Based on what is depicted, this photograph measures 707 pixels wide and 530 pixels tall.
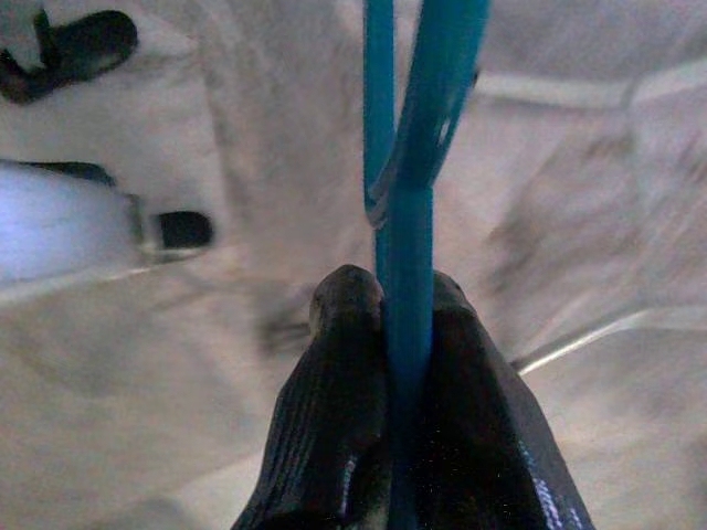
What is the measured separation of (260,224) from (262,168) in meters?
0.081

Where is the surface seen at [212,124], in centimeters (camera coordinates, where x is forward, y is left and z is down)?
(62.8, 19.7, -18.8)

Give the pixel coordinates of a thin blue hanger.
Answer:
(411, 166)

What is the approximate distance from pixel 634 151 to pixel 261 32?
0.677 m

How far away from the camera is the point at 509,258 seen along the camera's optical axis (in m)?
0.747

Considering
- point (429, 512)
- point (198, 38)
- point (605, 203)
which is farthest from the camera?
point (605, 203)

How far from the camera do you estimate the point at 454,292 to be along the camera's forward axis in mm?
79

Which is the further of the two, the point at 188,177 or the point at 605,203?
the point at 605,203

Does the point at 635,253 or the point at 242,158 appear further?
the point at 635,253

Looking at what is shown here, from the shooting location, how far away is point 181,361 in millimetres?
634

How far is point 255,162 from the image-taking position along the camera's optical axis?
64.3cm

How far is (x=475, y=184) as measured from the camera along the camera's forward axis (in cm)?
72.8

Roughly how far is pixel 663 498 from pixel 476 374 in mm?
1088

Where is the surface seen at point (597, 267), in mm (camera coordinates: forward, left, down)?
(794, -433, 16)

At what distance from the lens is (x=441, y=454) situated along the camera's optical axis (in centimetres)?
6.0

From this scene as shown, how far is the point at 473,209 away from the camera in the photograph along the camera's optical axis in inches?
28.66

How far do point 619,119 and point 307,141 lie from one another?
1.856 feet

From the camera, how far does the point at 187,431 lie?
2.110ft
